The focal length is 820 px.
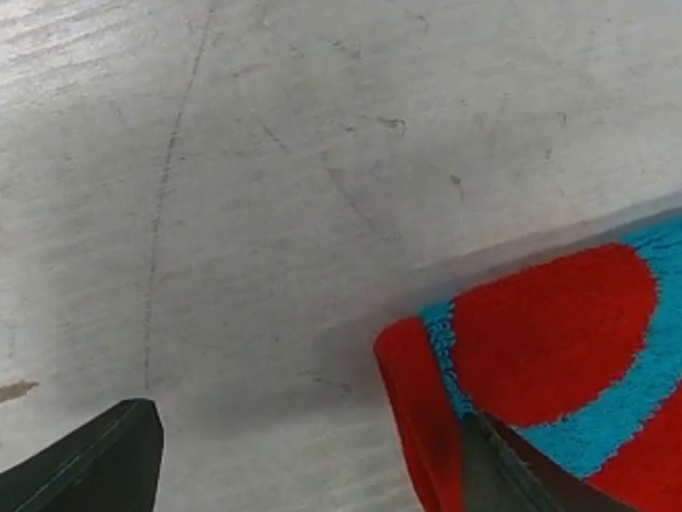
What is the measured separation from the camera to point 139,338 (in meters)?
0.157

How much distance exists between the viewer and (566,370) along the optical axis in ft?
0.559

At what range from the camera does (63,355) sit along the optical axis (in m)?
0.156

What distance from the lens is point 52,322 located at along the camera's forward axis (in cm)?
15.3

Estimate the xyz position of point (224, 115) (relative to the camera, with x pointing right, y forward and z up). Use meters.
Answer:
(-0.020, 0.146, 0.025)

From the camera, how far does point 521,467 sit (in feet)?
0.355

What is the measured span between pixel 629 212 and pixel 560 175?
17mm

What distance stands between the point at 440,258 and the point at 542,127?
3.1 cm

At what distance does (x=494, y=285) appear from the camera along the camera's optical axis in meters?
0.165

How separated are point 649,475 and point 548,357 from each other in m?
0.041

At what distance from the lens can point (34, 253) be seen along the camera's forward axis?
14.9cm

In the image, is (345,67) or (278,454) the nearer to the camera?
(345,67)

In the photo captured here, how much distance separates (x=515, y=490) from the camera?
101 millimetres

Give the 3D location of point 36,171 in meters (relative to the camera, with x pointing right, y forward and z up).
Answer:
(-0.053, 0.144, 0.015)

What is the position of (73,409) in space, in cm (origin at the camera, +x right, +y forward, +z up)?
(-5.3, 16.0, -3.1)

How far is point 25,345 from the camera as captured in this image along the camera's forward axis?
15.4 centimetres

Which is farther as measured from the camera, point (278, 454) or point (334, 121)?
point (278, 454)

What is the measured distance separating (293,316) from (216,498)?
45 mm

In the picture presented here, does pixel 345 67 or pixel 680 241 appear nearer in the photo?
pixel 345 67

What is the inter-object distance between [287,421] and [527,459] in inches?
2.68

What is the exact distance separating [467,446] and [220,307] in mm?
54
